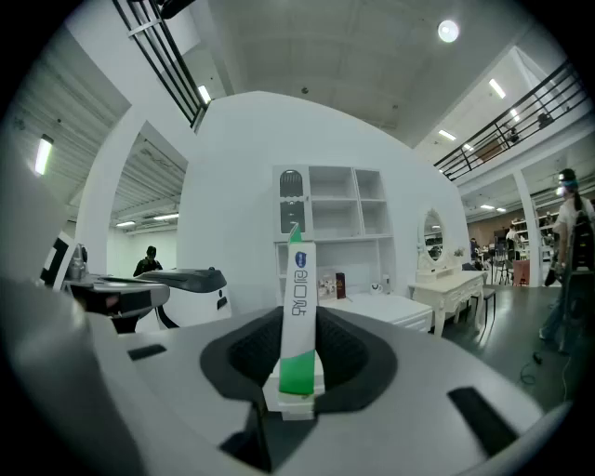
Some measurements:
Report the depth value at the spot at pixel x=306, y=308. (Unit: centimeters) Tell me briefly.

From where the picture was taken, the spot at pixel x=306, y=308 is about 9.9 cm away.

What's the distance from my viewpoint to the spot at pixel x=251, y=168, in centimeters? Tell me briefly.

The range from the camera to the spot at pixel x=251, y=168 is 140.0 cm.

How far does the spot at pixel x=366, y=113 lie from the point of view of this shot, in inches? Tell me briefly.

The range from the camera to the spot at pixel x=366, y=113 is 136.3 in.

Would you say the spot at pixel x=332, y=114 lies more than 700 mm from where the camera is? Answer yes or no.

Yes.

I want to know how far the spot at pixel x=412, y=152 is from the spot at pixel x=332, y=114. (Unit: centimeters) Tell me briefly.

The distance from the spot at pixel x=412, y=152 to the spot at pixel x=332, y=114 is 129.6 cm.

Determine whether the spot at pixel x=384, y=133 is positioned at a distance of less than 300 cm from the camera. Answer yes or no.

Yes.

